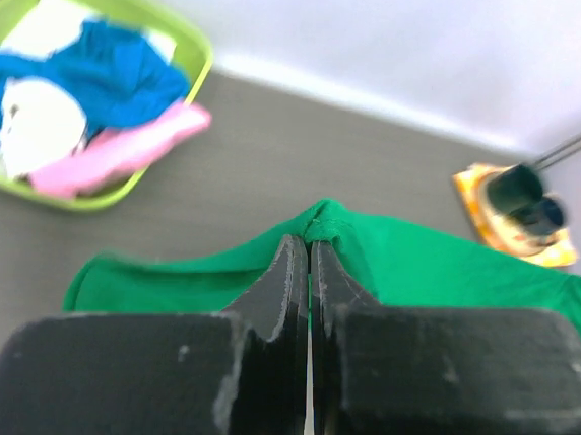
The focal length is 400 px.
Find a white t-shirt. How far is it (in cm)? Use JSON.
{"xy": [31, 121], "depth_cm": 46.9}
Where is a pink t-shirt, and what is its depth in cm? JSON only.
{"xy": [123, 145], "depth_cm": 49.4}
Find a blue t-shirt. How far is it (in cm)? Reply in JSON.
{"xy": [113, 65], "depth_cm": 57.3}
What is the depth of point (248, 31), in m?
0.703
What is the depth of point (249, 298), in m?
0.084
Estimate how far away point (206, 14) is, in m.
0.673
